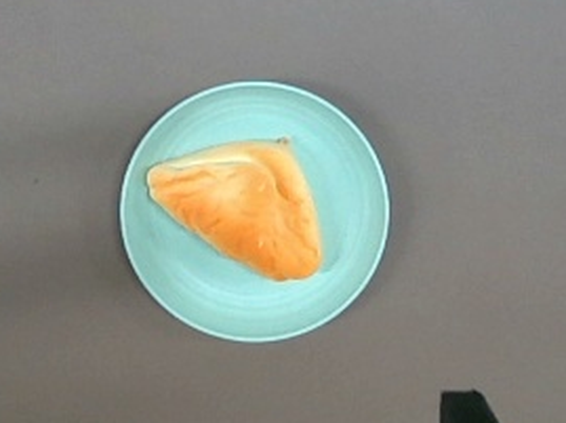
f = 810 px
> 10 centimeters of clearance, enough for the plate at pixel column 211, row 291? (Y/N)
N
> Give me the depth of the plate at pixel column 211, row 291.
62.1 centimeters
